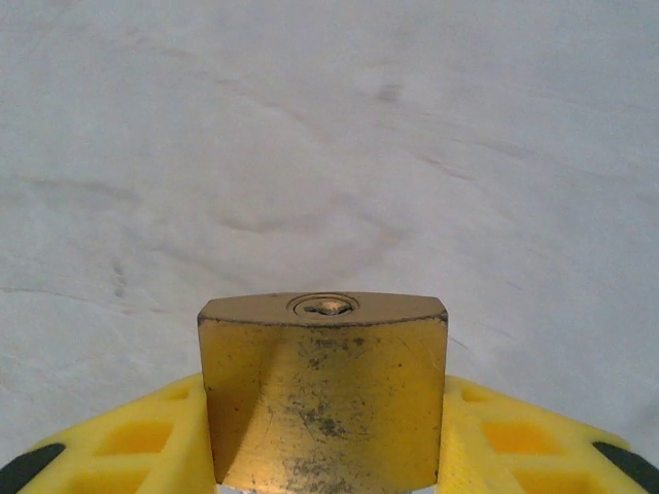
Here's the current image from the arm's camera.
The range from the camera to the spot at (286, 468) is 2.8 inches.
Of the spot at (533, 44) and the worn brass padlock at (324, 396), the one farther from the camera is the spot at (533, 44).
The estimated distance from the spot at (533, 44) to the worn brass padlock at (324, 396) is 6.0 inches.
The camera is separated from the spot at (599, 67) by 6.1 inches.
Between the spot at (378, 53) and the spot at (352, 318), the greater distance from the camera belongs to the spot at (378, 53).
The direct distance between the spot at (311, 117) and the spot at (378, 53) works out to 1.3 inches.
Relative to the camera, the spot at (343, 375) sits at a depth of 2.7 inches.
The spot at (311, 117) is at a depth of 5.5 inches.
